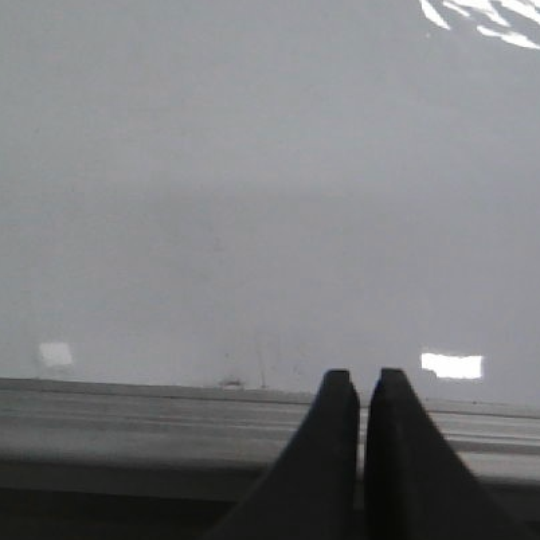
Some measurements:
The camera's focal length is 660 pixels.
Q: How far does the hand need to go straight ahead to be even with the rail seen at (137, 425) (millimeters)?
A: Still 42 mm.
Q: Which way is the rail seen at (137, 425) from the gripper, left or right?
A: Confirmed: left.
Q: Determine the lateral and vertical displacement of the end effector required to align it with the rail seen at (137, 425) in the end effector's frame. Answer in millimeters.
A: It's 55 mm to the left and 32 mm down in the gripper's frame.
